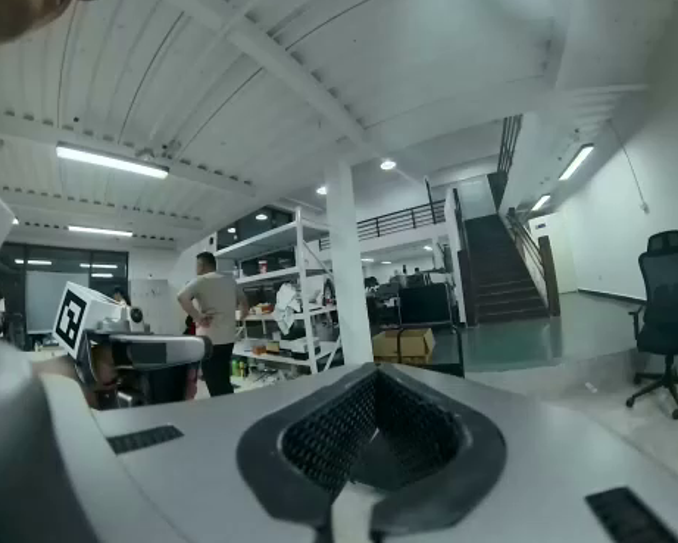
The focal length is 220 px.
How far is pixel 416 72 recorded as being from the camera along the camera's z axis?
1.388m

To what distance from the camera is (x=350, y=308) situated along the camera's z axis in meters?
2.262

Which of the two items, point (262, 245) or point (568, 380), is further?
point (262, 245)

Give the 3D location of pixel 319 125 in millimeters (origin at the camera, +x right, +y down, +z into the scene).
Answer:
(-247, -1528, 2098)

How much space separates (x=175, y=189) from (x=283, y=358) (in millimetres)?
2953

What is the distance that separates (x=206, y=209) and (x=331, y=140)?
286.2 centimetres

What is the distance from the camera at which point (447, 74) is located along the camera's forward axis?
4.431 feet

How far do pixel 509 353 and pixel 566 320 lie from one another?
1.483 meters

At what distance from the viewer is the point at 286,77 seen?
4.269 ft

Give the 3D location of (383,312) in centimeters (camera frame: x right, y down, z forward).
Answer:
(87.6, 84.5, 440.9)

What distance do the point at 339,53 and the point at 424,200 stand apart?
7361mm

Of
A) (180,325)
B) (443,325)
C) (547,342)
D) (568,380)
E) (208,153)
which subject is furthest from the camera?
(180,325)

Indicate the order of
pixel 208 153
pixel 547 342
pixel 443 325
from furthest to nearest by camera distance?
1. pixel 443 325
2. pixel 208 153
3. pixel 547 342

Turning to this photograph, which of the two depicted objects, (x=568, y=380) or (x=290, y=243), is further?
(x=290, y=243)

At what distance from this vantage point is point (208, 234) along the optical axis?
15.031 ft

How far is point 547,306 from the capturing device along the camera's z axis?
102.40 inches

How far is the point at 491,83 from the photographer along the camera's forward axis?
1346 mm

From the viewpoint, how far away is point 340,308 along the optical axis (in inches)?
90.82

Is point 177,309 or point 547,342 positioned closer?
point 547,342

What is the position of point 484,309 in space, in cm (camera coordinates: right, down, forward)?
(254.2, 72.1, 338.8)

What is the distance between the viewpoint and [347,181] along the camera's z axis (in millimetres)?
2501

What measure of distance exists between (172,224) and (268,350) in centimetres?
362.7

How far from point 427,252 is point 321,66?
299.22 inches
